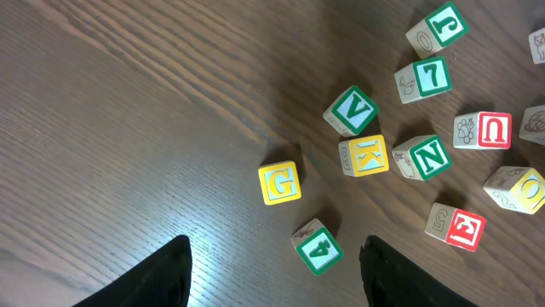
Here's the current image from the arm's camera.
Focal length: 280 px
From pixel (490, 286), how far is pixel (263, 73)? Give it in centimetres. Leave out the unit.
29.5

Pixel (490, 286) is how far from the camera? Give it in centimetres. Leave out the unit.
26.2

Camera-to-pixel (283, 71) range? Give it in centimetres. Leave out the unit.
25.1

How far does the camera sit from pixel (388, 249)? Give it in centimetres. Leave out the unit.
7.9

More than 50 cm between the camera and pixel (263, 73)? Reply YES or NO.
NO.

